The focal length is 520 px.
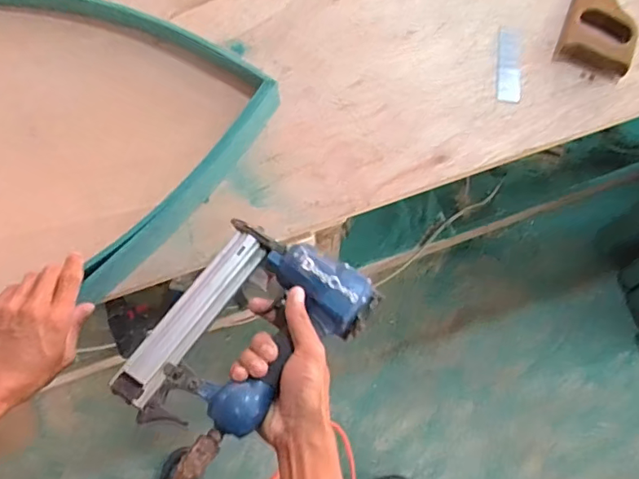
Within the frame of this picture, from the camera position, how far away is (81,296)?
542mm

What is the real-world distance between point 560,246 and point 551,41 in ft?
2.773

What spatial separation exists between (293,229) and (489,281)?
948mm

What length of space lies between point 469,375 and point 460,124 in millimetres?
859

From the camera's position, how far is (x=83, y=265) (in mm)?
541

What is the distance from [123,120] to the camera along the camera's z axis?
638mm

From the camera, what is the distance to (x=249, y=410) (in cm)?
47.8

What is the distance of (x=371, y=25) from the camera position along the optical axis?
2.245ft

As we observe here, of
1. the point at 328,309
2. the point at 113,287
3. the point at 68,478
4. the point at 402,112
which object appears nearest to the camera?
the point at 328,309

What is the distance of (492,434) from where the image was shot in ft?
4.178

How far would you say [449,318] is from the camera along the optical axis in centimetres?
135.5

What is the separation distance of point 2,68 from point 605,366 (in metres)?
1.420

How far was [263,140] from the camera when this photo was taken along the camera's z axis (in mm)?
638

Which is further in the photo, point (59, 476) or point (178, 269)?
point (59, 476)

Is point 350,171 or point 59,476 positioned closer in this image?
point 350,171

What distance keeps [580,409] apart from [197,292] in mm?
1165

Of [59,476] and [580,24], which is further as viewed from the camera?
[59,476]

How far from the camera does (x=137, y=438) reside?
4.294 ft

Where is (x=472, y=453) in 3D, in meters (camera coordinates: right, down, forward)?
(0.376, 0.526, 1.262)

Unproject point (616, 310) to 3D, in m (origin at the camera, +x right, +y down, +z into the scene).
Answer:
(0.784, 0.188, 1.344)

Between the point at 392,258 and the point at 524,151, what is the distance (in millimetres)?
594

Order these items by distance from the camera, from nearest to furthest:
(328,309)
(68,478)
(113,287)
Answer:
(328,309) → (113,287) → (68,478)

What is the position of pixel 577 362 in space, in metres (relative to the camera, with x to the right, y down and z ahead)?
(0.669, 0.318, 1.323)
